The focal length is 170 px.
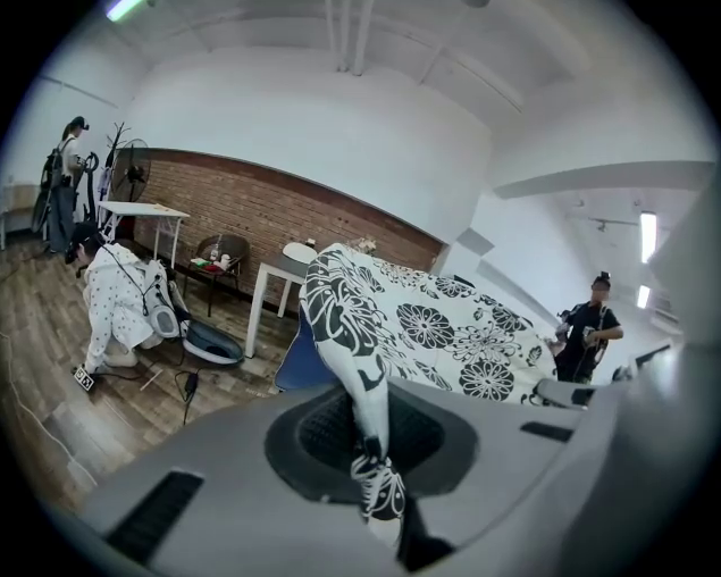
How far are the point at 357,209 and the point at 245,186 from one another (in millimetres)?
1198

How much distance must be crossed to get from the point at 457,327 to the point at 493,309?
0.253 feet

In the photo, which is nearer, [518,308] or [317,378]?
[317,378]

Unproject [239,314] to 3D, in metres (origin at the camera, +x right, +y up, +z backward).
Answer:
(-1.197, -0.248, -1.484)

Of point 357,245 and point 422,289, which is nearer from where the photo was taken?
point 422,289

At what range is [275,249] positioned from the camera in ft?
5.397

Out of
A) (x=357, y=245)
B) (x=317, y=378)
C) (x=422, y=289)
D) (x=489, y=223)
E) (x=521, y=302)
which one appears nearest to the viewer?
(x=422, y=289)

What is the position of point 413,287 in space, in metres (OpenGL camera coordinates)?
(0.084, 0.001, -0.263)

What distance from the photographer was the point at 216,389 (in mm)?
745

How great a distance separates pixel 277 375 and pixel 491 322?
29.08 inches

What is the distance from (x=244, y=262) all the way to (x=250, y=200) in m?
0.660

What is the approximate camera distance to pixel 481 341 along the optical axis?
0.220 metres

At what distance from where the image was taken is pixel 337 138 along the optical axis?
4.219ft

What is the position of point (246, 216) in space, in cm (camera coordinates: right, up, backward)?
(-117.9, 75.2, -152.8)

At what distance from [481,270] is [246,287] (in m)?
2.732

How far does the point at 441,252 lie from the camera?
1766mm

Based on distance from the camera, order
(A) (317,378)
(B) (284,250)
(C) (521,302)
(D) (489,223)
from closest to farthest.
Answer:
(A) (317,378) < (B) (284,250) < (D) (489,223) < (C) (521,302)

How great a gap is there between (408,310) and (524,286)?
8.553 feet

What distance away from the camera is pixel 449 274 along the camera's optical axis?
1667mm

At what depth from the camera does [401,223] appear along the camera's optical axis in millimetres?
1680

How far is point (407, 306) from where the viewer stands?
239 millimetres

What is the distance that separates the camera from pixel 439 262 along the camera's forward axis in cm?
172.8

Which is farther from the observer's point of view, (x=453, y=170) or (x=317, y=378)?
(x=453, y=170)
